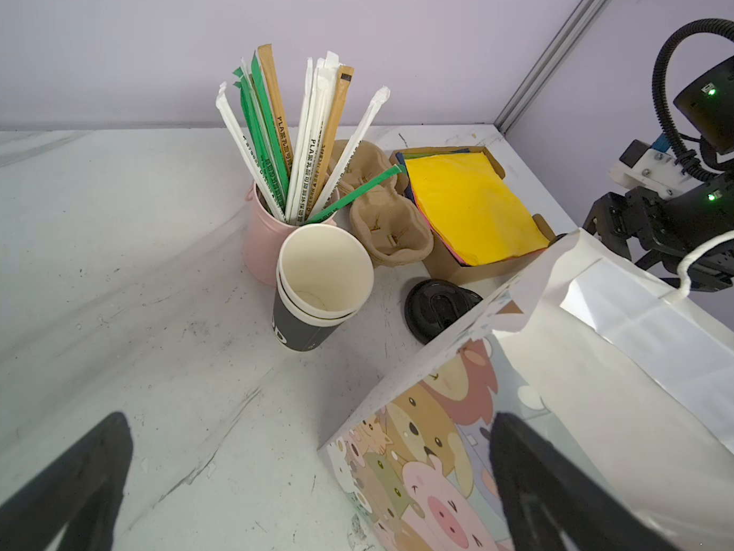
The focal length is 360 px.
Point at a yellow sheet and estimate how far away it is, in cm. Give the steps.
Location: (468, 205)
Endpoints: (431, 156), (510, 256)
Size in the image = √((510 − 431)² + (256 − 156)²) = 127 px
True size ≈ 19.0 cm
Distance = focal length × true size ÷ size in the image = 360 × 19.0 ÷ 127 = 53.9 cm
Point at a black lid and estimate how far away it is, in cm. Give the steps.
Location: (440, 303)
Endpoints: (407, 325), (457, 286)
Size in the image = √((457 − 407)² + (325 − 286)²) = 63 px
True size ≈ 8.3 cm
Distance = focal length × true size ÷ size in the image = 360 × 8.3 ÷ 63 = 47.4 cm
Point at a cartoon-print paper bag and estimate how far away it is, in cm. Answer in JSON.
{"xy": [404, 457], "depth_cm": 21.7}
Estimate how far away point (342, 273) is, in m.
0.37
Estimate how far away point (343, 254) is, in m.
0.36
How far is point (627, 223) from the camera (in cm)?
34.9
